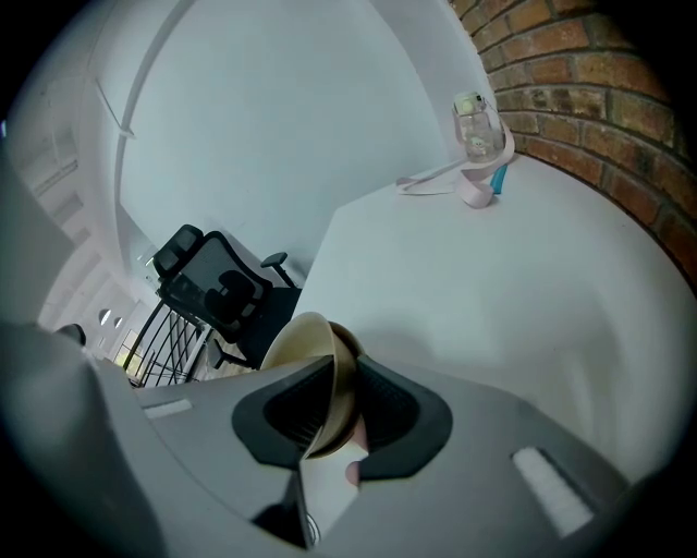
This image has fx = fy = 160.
Looking through the camera, the spot at pixel (371, 204) is about 439mm away.
A straight line from the spot at pixel (407, 267) to the spot at pixel (256, 313) would be 1110mm long.
The spot at pixel (256, 313) appears at a camera distance of 1031mm.
The spot at pixel (282, 253) appears at a camera distance of 831mm.
Of the spot at pixel (407, 267) and the spot at pixel (268, 323), the camera is closer to the spot at pixel (407, 267).
The camera depth at the spot at pixel (270, 279) is 1192mm.
The spot at pixel (266, 320) is at a depth of 914mm.
